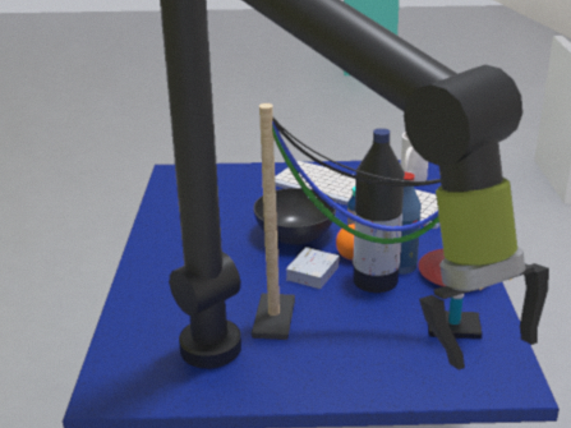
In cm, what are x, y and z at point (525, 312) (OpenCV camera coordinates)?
(25.6, 10.5, 79.9)

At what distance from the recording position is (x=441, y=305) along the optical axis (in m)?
0.746

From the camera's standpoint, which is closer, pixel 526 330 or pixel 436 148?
pixel 436 148

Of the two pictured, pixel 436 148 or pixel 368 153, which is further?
pixel 368 153

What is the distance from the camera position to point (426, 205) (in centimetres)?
169.9

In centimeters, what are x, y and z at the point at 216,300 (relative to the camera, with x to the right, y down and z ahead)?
(-10.9, 13.8, 120.3)

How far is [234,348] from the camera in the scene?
125.1cm

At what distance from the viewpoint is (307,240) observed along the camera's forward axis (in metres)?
1.557

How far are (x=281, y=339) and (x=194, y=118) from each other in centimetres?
44.8

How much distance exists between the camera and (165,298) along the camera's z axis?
1.431 meters

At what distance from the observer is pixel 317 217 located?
1.652 m

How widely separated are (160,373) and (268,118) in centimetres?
45.3

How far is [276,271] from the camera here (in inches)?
51.45

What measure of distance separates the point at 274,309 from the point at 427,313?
0.610 metres

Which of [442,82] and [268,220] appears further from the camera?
[268,220]

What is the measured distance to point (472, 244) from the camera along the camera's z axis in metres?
0.729

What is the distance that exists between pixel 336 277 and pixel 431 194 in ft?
1.306
